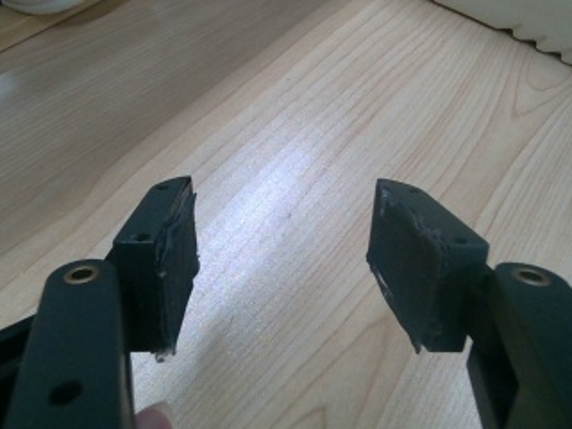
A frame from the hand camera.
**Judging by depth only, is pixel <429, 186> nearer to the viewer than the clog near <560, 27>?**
Yes.

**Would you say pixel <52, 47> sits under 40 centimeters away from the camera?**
Yes.

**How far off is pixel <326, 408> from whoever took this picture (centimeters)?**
12.7

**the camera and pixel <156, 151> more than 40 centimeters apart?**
No.

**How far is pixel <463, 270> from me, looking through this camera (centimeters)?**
7.9

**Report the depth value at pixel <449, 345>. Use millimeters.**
86

